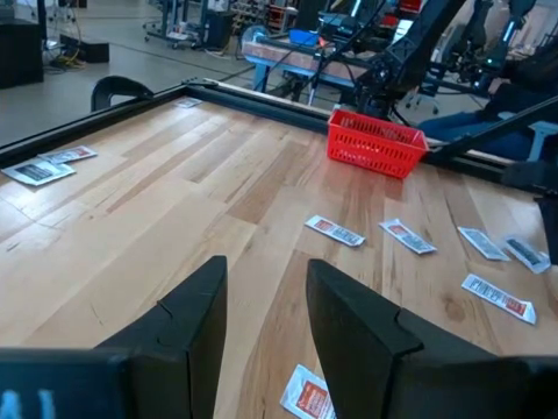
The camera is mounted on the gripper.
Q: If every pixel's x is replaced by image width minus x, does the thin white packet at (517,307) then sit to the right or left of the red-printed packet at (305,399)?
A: Left.
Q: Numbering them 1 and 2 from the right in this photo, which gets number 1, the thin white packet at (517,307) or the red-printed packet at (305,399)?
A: The thin white packet.
